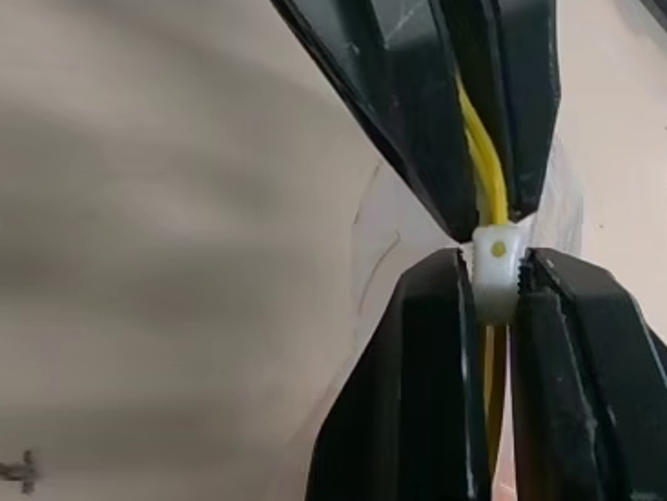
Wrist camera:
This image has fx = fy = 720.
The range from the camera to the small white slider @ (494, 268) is 0.083 m.
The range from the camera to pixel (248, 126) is 0.197 m.
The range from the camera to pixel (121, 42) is 0.175 m.
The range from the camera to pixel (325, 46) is 0.077 m.
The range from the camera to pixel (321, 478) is 0.066 m.
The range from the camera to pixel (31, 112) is 0.157 m.
